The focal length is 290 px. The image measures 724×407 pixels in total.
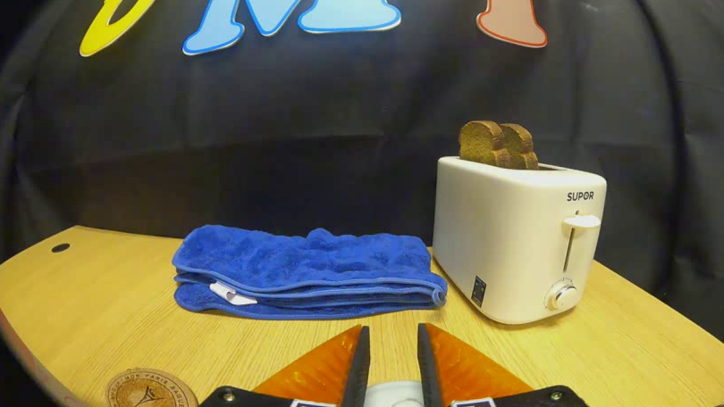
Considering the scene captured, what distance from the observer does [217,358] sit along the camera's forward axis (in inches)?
7.25

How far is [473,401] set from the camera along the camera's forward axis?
6.2cm

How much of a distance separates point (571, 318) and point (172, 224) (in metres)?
0.610

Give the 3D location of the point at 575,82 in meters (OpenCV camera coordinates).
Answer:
(0.395, -0.266, 0.381)

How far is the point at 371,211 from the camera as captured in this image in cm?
43.1

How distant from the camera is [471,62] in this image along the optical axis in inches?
14.76

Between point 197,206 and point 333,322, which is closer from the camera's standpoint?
point 333,322

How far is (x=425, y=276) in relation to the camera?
28.6 centimetres

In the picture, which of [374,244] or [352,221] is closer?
[374,244]

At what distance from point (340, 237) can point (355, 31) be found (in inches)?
13.66

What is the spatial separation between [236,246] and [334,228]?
0.154m

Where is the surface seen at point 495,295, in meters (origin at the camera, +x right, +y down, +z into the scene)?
(0.119, 0.095, 0.224)

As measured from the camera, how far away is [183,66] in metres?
0.346

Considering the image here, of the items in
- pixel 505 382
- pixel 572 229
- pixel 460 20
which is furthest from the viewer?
pixel 460 20

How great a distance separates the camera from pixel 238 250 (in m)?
0.347

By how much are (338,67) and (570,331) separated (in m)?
0.464

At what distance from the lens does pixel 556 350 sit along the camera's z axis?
0.572ft
